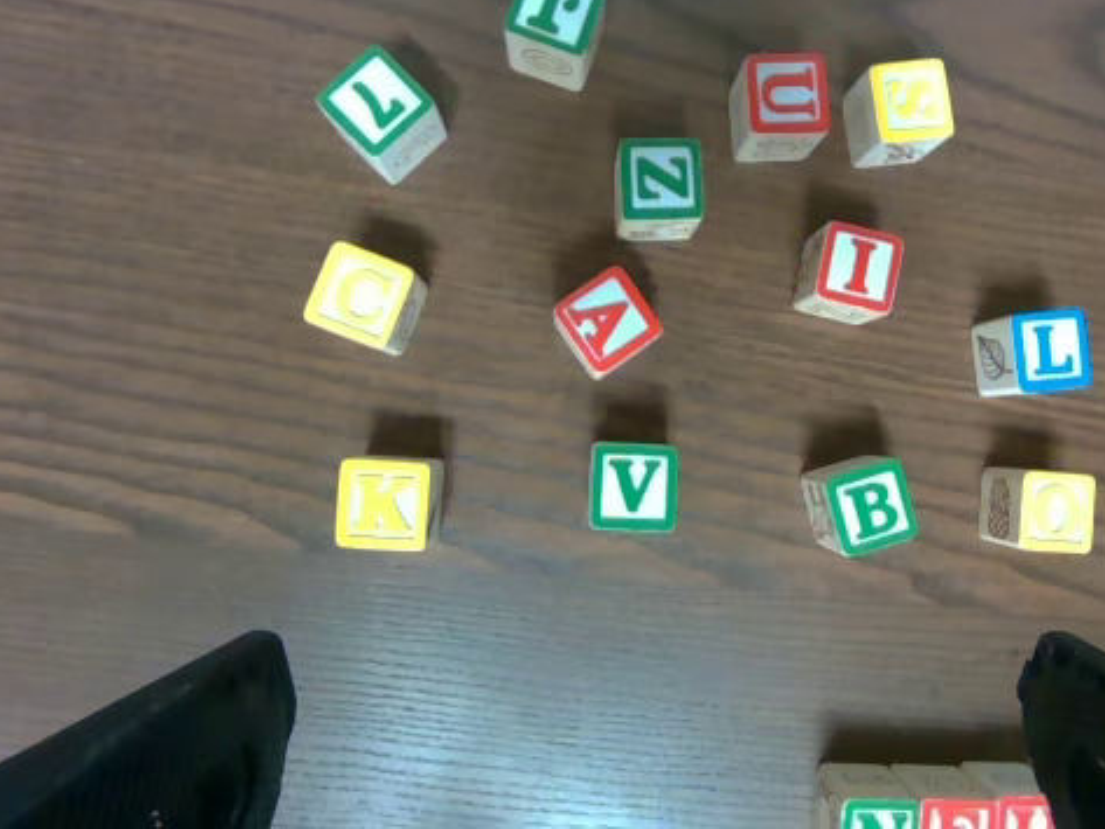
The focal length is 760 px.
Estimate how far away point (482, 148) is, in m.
0.29
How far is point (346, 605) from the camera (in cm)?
28.4
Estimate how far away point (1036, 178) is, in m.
0.32
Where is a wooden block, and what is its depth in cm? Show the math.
Location: (367, 300)
Edge pixels: (351, 340), (384, 257)
Size in the image = √((384 − 351)² + (340 − 257)²) = 89 px
Physical size ≈ 3.0 cm
Distance from the camera = focal length × physical size ÷ size in the image = 760 × 3.0 ÷ 89 = 25.6 cm
